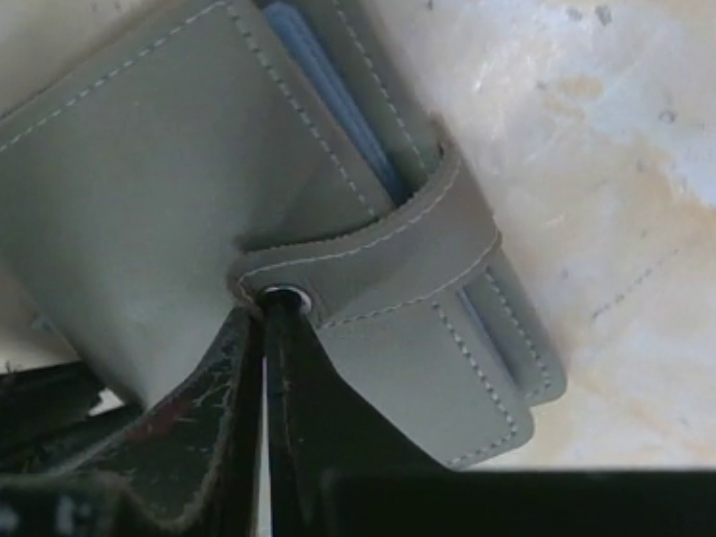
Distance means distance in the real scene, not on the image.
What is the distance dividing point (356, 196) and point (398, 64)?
2.4 cm

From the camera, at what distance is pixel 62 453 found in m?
0.15

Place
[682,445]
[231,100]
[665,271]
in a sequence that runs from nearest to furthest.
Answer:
[231,100] → [665,271] → [682,445]

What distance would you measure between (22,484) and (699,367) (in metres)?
0.17

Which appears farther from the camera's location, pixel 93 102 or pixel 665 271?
pixel 665 271

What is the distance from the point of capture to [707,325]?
17.0 cm

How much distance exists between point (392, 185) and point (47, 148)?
0.06 m

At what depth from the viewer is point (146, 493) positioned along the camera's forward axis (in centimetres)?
7.0

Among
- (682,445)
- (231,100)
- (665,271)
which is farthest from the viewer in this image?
(682,445)

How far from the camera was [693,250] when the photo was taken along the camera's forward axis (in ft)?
0.53

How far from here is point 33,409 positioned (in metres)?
0.16

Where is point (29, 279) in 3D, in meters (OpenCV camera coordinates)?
(-0.063, 0.002, 0.155)

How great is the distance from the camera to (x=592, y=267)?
16.3 centimetres

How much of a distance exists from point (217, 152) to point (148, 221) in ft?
0.06

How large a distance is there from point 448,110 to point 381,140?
0.01 metres

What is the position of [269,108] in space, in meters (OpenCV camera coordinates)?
(-0.015, -0.026, 0.134)

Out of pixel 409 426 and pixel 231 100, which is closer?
pixel 231 100

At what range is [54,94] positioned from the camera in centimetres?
14.1

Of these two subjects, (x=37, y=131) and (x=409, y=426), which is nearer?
(x=37, y=131)

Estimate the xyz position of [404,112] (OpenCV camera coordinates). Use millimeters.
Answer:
(8, -27, 141)

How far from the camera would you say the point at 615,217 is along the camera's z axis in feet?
0.52

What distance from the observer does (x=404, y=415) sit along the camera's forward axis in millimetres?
173
